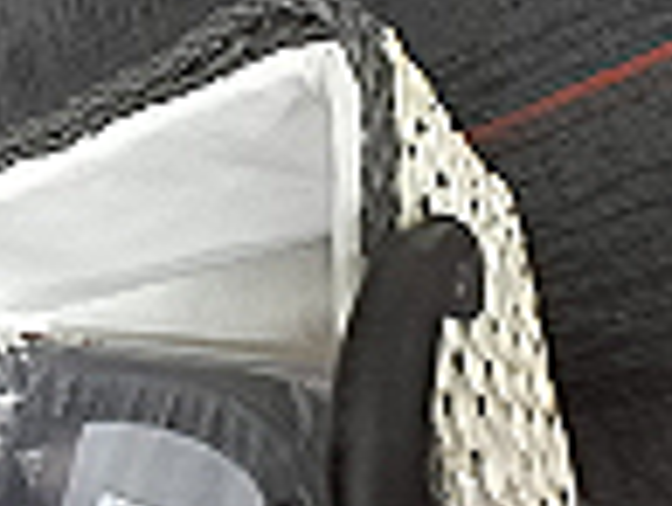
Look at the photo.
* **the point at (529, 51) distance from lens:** 0.382m
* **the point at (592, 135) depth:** 0.366m
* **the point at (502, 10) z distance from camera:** 0.390m
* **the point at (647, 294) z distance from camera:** 0.351m
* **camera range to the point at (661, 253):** 0.349m
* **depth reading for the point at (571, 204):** 0.368m
